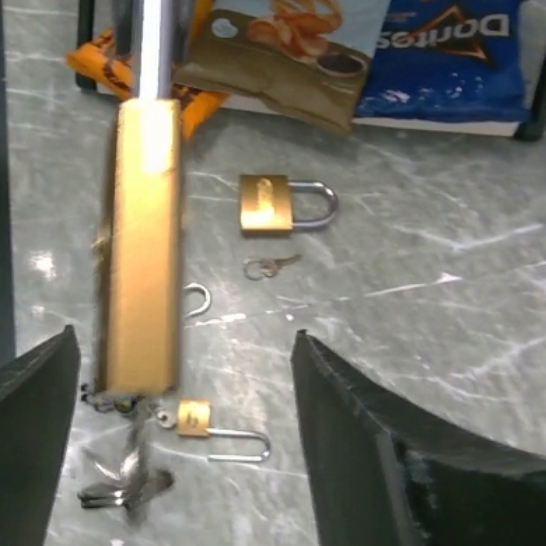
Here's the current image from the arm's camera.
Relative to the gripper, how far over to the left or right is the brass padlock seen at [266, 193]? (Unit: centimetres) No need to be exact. It comes to 7 centimetres to the right.
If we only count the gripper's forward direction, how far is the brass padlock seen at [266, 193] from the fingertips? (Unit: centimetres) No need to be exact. The brass padlock seen at [266, 193] is 34 centimetres ahead.
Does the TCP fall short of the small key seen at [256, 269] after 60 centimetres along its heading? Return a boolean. false
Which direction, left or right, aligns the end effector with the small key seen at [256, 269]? Right, no doubt.
